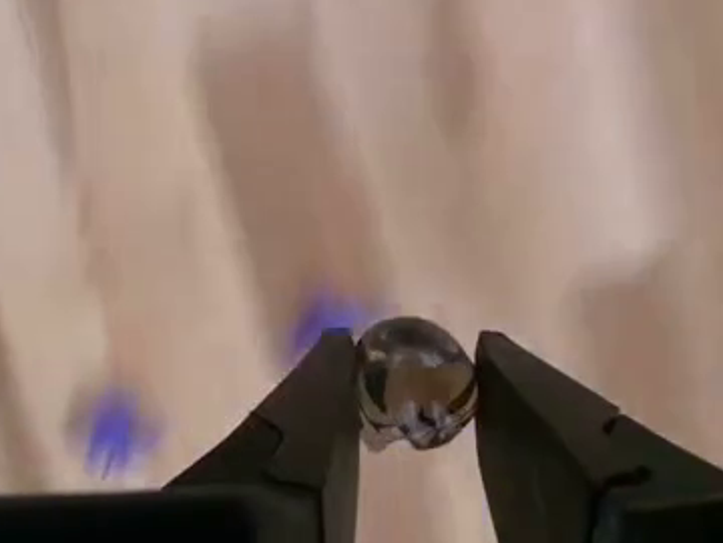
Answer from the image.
In this image, the depth of the small pale round trinket at (414,381) is roughly 4 in.
In this image, the depth of the spot at (489,479) is roughly 4 in.
In this image, the depth of the spot at (701,286) is roughly 8 in.
In this image, the depth of the spot at (466,95) is roughly 8 in.
In this image, the depth of the spot at (581,441) is roughly 3 in.
In this image, the depth of the spot at (707,409) is roughly 8 in.
The spot at (641,238) appears at a camera distance of 8 in.
